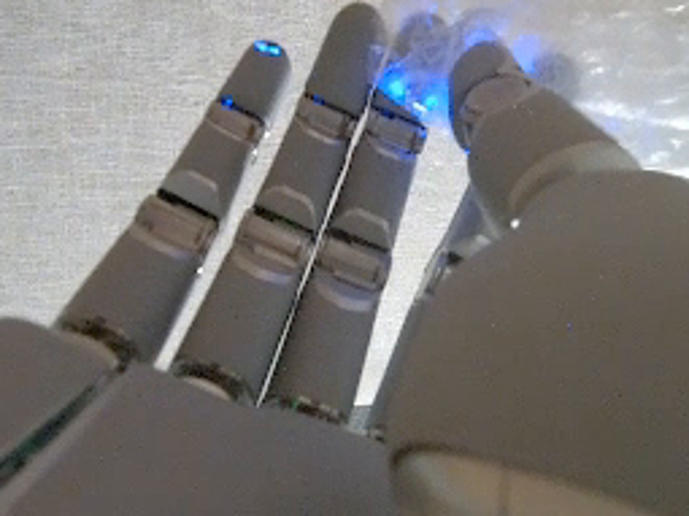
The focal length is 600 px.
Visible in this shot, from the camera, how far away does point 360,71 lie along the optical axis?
134mm

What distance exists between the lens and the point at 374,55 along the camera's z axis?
135 mm

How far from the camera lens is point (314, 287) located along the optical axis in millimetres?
116

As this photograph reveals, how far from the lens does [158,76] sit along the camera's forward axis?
570 mm

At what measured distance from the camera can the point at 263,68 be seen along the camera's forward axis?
0.13 metres

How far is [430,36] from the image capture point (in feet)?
0.43

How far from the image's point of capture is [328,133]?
129mm
